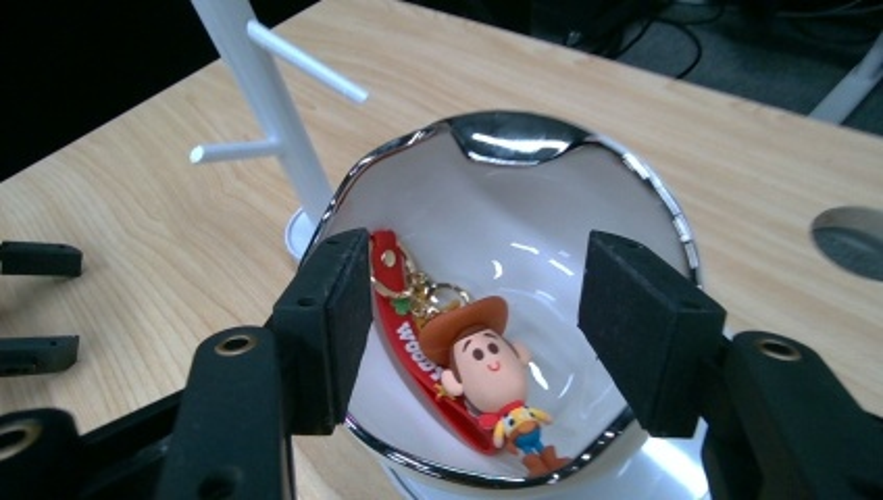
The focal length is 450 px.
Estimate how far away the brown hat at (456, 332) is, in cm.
17.8
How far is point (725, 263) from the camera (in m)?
0.233
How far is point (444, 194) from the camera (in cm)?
20.1
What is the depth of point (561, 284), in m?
0.195
